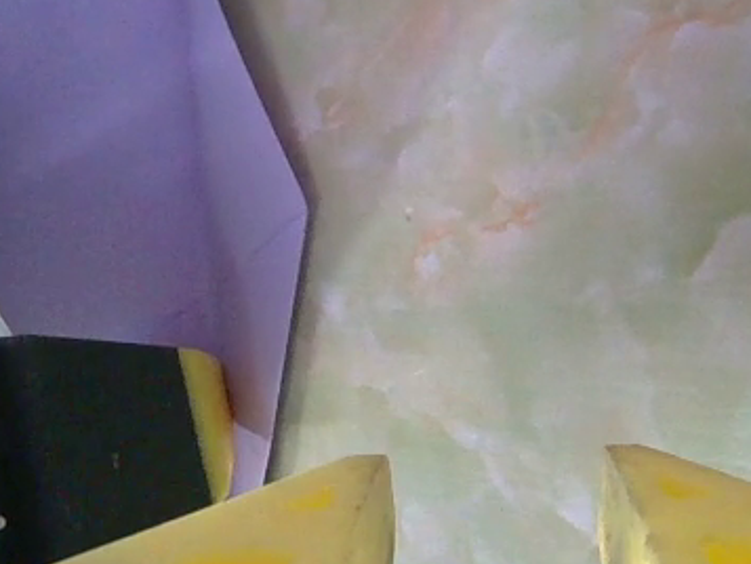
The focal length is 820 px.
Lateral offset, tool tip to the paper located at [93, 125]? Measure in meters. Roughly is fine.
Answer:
0.10 m left
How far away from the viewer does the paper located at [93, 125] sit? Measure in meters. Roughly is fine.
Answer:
0.21 m
